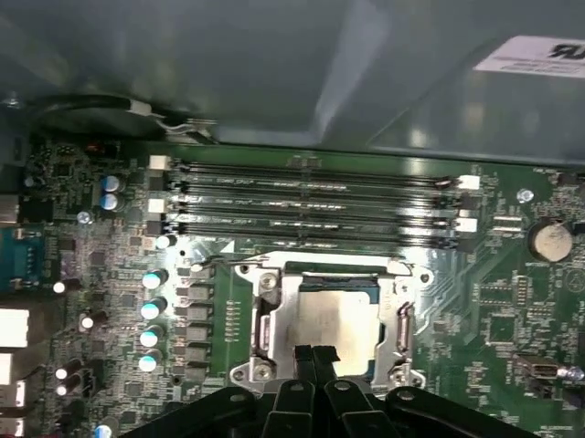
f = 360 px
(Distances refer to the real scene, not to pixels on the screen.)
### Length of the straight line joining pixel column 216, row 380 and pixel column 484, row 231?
16.2 centimetres.

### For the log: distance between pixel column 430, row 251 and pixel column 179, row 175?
13.4 centimetres.

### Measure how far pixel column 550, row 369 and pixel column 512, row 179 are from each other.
9.9 centimetres.

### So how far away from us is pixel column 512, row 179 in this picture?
19.2 centimetres.

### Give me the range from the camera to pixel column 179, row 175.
17.6 centimetres.

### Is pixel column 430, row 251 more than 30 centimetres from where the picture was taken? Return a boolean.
False

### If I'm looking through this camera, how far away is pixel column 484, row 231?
19.1 centimetres.

